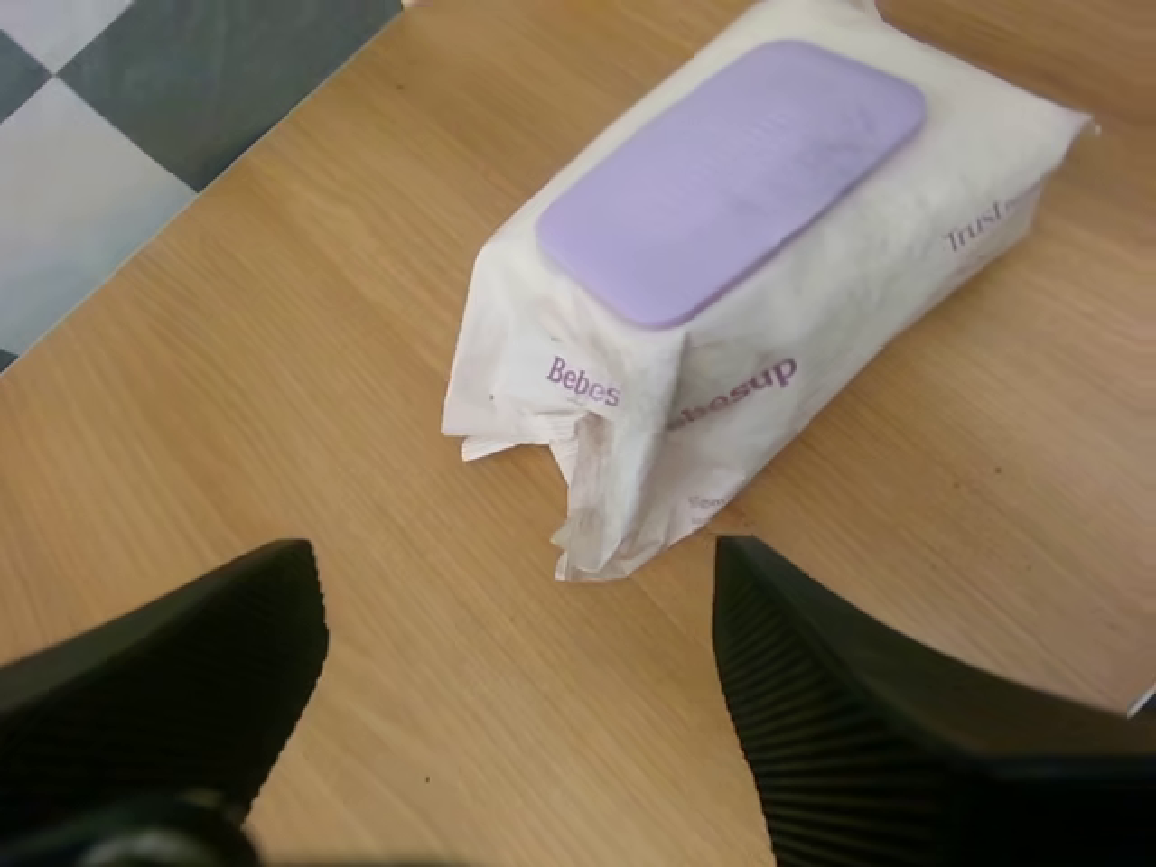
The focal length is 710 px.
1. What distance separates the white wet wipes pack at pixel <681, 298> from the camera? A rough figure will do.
approx. 18cm
